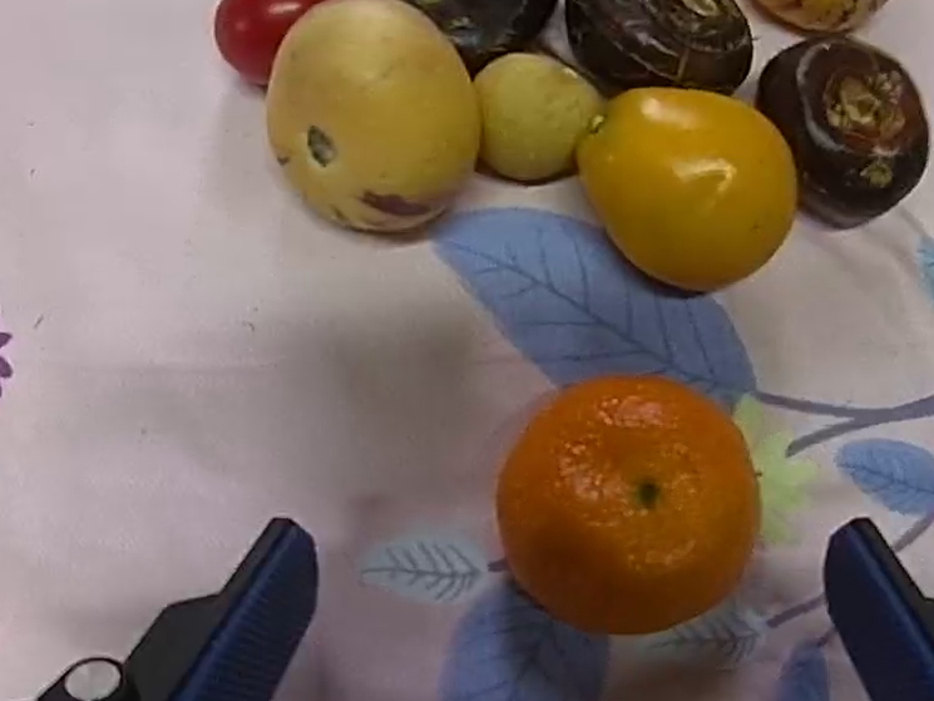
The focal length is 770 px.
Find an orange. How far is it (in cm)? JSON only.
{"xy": [627, 488], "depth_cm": 11.6}
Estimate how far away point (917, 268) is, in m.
0.166
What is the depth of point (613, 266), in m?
0.160
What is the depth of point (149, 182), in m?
0.156
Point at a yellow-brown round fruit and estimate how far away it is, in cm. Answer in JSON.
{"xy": [369, 92], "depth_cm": 12.3}
